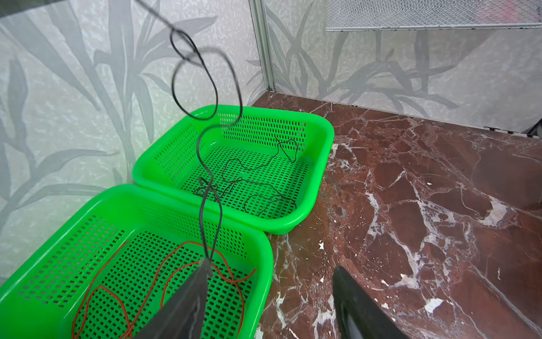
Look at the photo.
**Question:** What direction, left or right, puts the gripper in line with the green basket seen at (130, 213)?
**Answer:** From what I can see, left.

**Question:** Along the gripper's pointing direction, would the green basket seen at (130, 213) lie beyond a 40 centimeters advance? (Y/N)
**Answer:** N

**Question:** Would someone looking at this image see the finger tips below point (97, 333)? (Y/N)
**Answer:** N.

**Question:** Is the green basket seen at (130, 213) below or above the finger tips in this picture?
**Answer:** In the picture, the green basket seen at (130, 213) is above the finger tips.

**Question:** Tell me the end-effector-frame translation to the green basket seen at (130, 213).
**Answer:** You'd move 28.6 centimeters left, 16.8 centimeters down and 25.6 centimeters forward.

